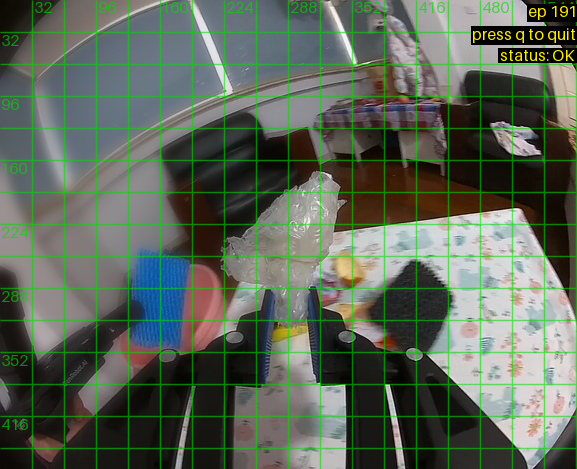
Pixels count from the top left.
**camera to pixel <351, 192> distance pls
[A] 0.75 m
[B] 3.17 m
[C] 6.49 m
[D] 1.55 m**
D

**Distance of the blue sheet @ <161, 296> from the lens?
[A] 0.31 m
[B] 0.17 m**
B

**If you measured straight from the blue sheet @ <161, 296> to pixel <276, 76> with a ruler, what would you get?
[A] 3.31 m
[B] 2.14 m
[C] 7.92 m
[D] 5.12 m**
B

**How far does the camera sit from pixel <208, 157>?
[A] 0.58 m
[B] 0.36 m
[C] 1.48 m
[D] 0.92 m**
C

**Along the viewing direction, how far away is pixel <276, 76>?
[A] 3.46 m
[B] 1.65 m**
B

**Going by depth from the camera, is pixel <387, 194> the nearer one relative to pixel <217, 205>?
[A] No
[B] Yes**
A

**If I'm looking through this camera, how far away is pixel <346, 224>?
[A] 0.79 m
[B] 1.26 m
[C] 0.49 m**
B

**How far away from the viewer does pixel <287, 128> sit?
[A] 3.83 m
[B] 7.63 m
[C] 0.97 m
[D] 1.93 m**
D

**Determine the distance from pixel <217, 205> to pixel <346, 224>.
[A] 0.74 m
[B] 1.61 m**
A

